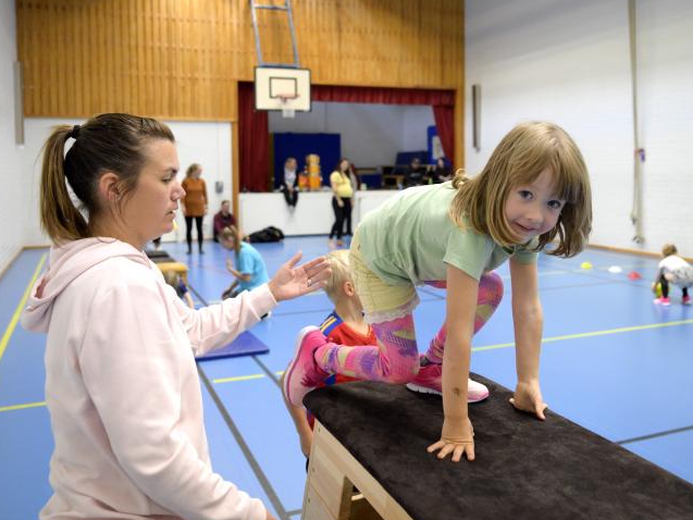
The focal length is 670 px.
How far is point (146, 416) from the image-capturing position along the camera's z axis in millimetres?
1188

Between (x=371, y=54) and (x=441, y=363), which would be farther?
(x=371, y=54)

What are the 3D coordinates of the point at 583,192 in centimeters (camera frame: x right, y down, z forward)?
(65, -19, 181)

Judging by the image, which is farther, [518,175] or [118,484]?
[518,175]

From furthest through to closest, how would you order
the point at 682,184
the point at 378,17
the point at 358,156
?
the point at 358,156 > the point at 378,17 > the point at 682,184

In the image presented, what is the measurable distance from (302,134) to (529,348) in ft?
55.8

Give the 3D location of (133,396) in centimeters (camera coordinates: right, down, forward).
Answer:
(-37, 24, 119)

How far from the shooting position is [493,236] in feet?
5.90

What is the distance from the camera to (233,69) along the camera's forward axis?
43.7 feet

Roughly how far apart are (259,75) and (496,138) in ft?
16.4

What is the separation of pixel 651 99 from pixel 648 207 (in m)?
1.63

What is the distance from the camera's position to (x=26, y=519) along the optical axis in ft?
8.42

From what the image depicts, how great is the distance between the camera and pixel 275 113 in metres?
18.3

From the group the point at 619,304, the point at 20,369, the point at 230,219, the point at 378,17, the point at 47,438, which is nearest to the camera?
the point at 47,438

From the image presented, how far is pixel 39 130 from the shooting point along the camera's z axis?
487 inches

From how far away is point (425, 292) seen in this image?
7536mm

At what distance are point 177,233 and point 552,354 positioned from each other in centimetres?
980

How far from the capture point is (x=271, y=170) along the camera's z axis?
1831 cm

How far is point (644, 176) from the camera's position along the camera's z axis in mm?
10265

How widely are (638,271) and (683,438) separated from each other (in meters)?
5.86

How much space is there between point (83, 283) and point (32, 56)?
12574 mm

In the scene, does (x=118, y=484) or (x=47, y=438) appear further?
(x=47, y=438)

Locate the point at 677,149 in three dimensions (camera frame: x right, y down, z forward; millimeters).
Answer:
(4808, -1606, 9565)
